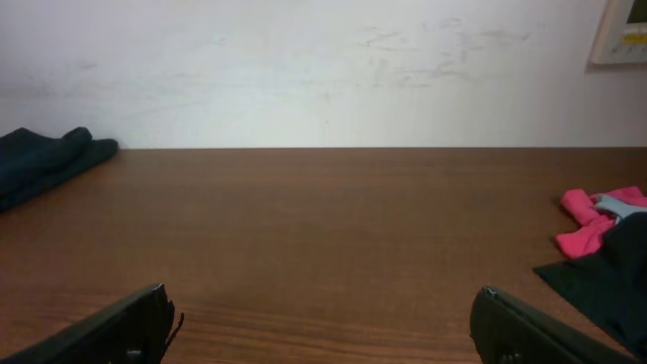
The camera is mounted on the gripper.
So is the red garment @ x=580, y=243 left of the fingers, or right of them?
Easy: right.
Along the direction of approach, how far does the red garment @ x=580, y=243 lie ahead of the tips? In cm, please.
Roughly 21.1 cm.
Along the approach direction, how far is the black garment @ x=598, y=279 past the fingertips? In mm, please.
Roughly 168 mm ahead of the tips.
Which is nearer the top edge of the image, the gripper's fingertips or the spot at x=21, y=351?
The gripper's fingertips are nearer the top of the image than the spot at x=21, y=351.
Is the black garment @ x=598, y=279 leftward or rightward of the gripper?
Right!
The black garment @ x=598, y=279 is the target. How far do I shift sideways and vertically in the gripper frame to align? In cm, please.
Shift 25.9 cm right and 13.9 cm down.
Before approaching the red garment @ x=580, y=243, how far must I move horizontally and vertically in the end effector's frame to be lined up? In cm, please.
Go 27.0 cm right and 12.8 cm down.
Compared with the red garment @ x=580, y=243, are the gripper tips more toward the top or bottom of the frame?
The gripper tips are nearer the bottom of the frame than the red garment @ x=580, y=243.
